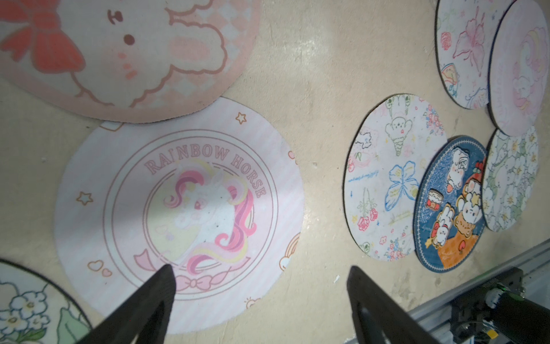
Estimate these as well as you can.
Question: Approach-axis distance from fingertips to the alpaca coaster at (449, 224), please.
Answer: 5.6 inches

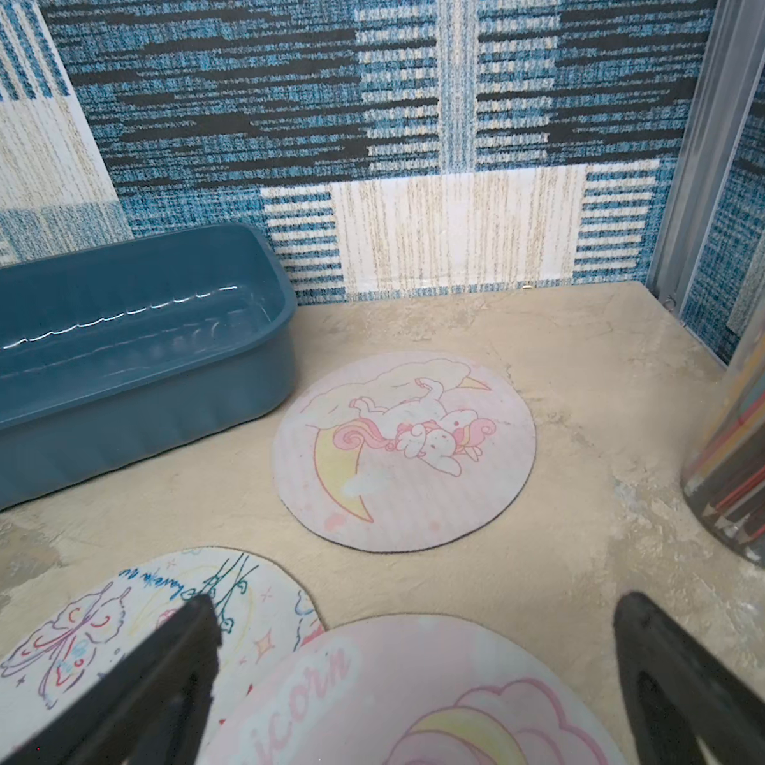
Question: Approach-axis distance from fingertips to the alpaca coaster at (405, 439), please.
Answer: 7.4 inches

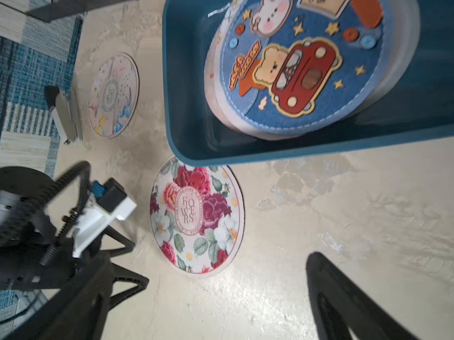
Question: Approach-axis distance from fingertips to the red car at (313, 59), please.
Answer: 7.1 inches

